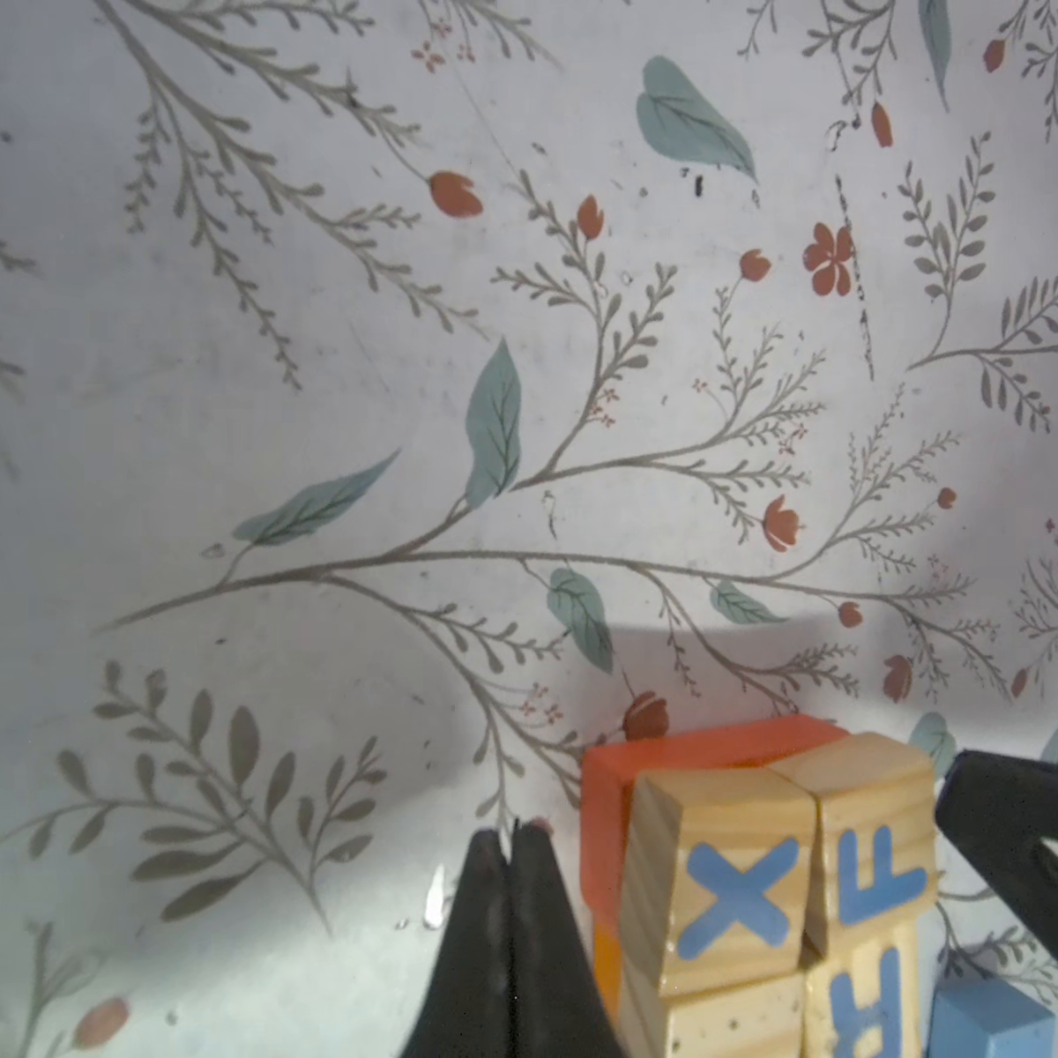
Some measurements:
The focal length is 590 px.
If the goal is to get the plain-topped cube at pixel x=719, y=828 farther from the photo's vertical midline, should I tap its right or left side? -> left
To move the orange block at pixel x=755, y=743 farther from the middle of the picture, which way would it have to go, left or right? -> right
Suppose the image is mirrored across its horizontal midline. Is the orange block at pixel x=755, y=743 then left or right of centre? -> right
